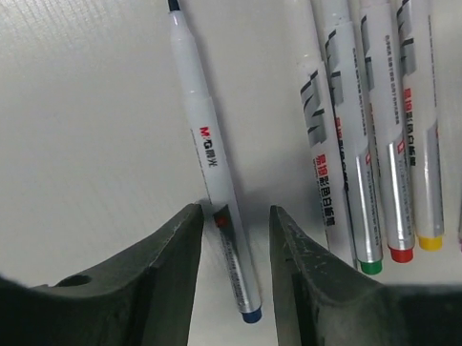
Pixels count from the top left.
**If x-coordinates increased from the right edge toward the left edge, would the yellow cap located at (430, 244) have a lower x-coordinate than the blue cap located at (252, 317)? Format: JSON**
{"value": "yes"}

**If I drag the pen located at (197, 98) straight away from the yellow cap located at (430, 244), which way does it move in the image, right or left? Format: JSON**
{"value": "left"}

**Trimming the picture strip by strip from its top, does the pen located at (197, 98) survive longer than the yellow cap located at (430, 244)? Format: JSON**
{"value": "no"}

